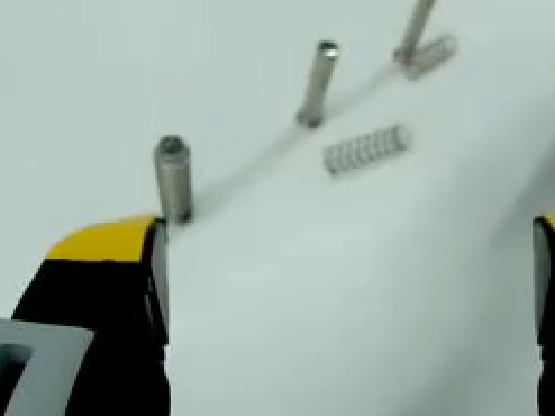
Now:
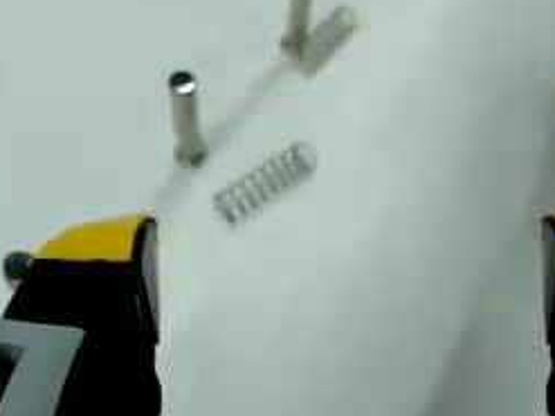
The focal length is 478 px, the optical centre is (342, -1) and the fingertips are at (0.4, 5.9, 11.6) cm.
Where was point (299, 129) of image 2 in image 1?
[401, 116]
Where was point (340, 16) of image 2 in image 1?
[444, 42]
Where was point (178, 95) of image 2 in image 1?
[323, 58]
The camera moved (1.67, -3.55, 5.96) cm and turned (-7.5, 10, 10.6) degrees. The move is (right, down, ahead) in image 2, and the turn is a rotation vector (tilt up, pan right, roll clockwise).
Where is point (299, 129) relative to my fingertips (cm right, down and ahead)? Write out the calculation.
Match in image 1: (401, 116)
Lens distortion: small
Corrected for the turn = (401, 116) rotated by (7.5, -10, -10.6) degrees = (331, 46)
Shift in y = 46 - 129 = -83 px
Pixels from centre = 46 - (-1) = 47 px
Depth = (focal length · move down - pixels from centre · move ahead) / shift = (478 · (-3.55) - 47 · 5.96) / (-83) = (-1696.9 - 280.12) / (-83) = -1977.02 / (-83) = 23.8 cm
Right of the camera ≈ -2.2 cm
Down from the camera ≈ 6.7 cm
Offset = (right, down, depth) - fingertips = (-2.2, 6.7, 23.8) - (0.4, 5.9, 11.6) = (-2.6, 0.8, 12.2) cm
Between the fingers? no
